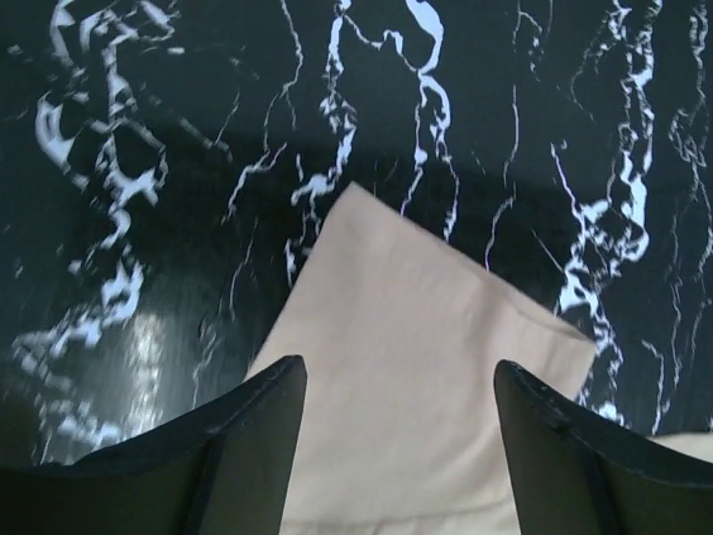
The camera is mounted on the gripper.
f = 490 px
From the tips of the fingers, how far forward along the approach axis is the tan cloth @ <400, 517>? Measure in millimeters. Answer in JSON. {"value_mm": 9}
